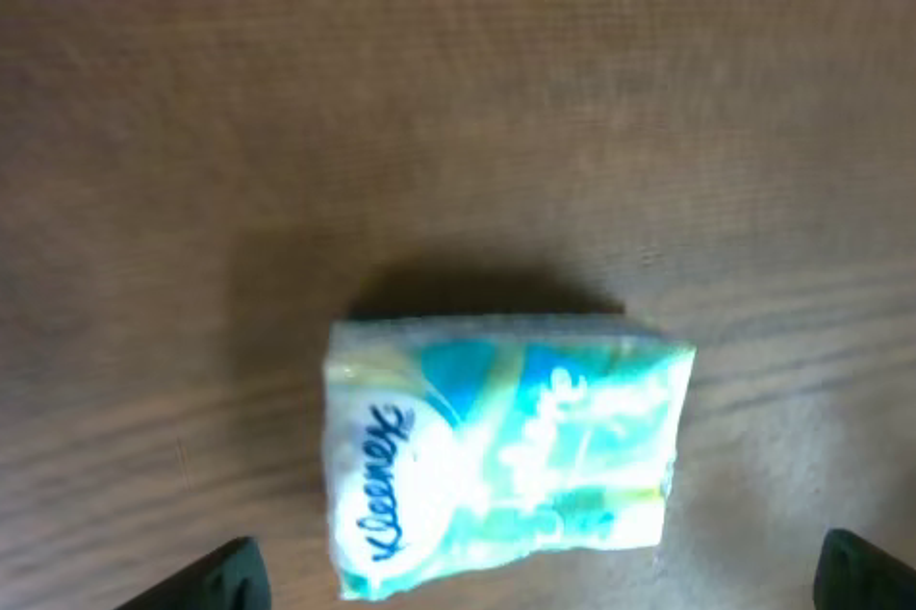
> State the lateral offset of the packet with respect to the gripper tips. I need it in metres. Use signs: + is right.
-0.009
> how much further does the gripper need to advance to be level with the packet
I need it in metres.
0.034
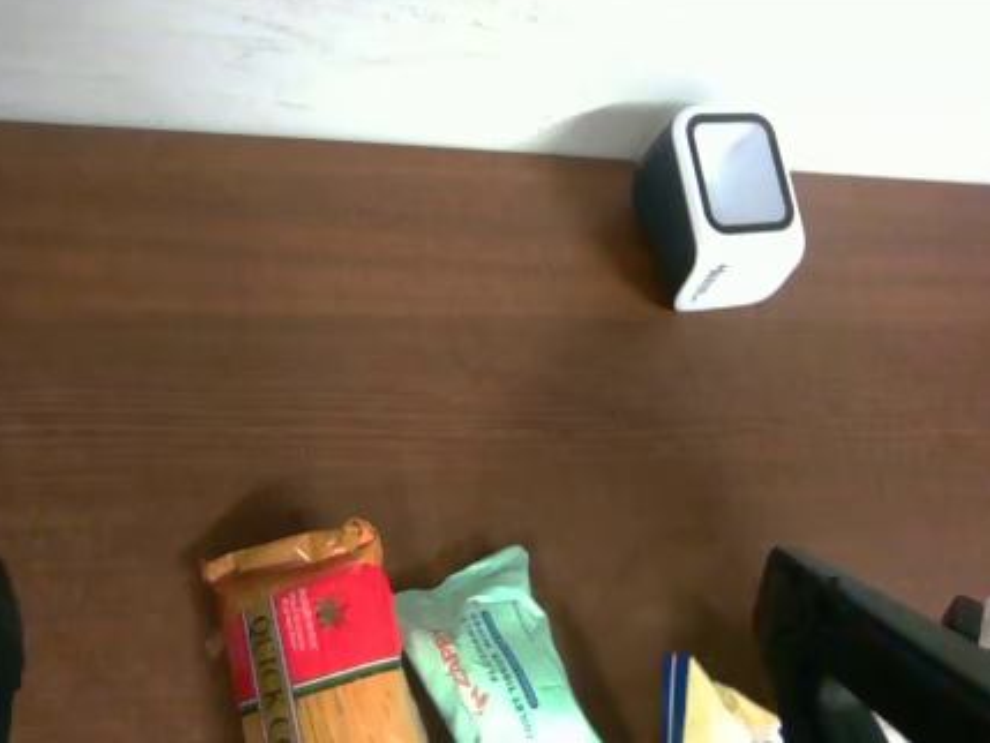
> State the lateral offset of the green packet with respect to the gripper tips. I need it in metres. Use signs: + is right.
0.040
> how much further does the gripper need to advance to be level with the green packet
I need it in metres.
0.193
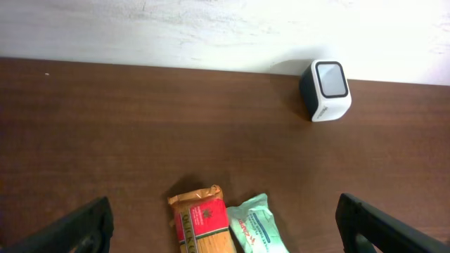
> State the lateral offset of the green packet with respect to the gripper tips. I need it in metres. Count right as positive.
0.040
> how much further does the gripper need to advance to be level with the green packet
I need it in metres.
0.194
